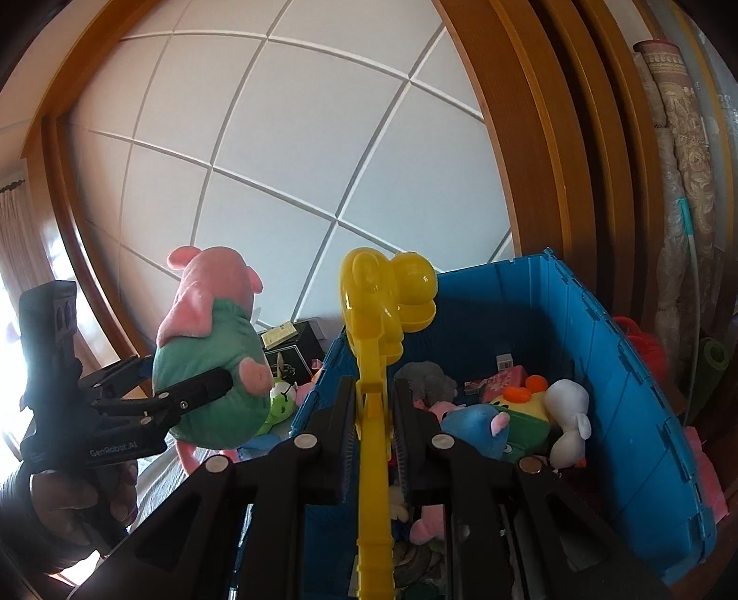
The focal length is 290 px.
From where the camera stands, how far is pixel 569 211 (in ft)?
1.67

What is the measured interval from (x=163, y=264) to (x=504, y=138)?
3.711 ft

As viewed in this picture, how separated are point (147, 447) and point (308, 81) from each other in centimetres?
80.3

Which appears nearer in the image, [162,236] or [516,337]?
[516,337]

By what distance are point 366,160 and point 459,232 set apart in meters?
0.31

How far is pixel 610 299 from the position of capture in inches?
22.87

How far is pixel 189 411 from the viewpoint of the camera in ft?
0.45

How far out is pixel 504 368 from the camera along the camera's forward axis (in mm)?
566

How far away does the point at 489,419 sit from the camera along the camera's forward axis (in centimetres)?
29.1

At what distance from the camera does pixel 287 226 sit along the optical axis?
769 millimetres

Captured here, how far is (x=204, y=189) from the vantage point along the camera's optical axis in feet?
2.42

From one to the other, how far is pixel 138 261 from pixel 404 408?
1.23 m

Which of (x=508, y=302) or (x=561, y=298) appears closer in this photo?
(x=561, y=298)

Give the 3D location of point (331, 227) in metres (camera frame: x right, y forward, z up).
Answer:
(-0.102, 0.759, 0.194)

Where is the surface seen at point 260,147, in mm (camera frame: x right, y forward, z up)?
(-294, 672, 419)

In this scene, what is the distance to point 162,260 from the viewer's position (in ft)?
2.83
